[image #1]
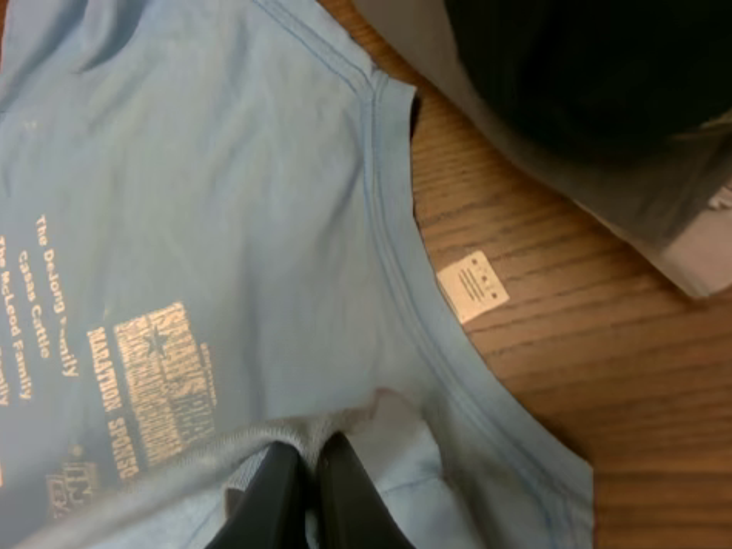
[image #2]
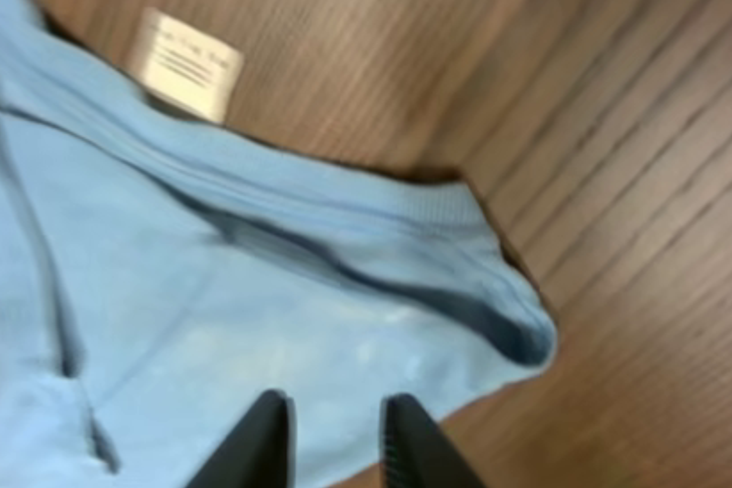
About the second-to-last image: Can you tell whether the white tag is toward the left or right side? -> right
